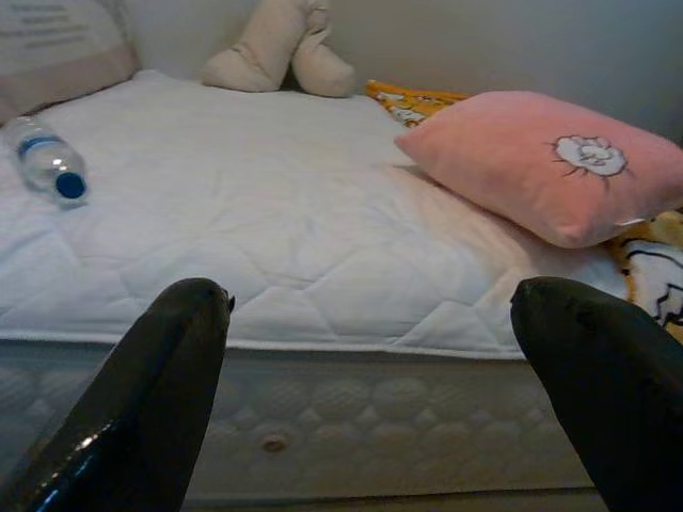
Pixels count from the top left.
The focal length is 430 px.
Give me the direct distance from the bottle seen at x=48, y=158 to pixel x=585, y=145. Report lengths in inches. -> 25.3 inches
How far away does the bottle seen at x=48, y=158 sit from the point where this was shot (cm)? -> 50.2 centimeters
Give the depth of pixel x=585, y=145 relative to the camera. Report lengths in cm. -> 53.1 centimeters
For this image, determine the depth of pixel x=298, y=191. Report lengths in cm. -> 63.4 centimeters
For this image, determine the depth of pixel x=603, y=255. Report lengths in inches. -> 22.2 inches
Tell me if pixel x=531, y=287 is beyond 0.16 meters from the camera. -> no
